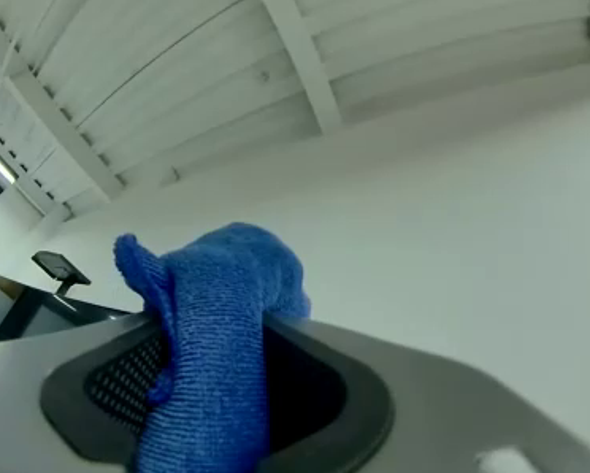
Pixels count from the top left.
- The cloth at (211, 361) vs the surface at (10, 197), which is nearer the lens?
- The cloth at (211, 361).
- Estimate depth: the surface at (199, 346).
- 77 mm.
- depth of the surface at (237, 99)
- 1123 mm.
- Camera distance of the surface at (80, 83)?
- 954 mm.
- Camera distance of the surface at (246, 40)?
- 888 mm.
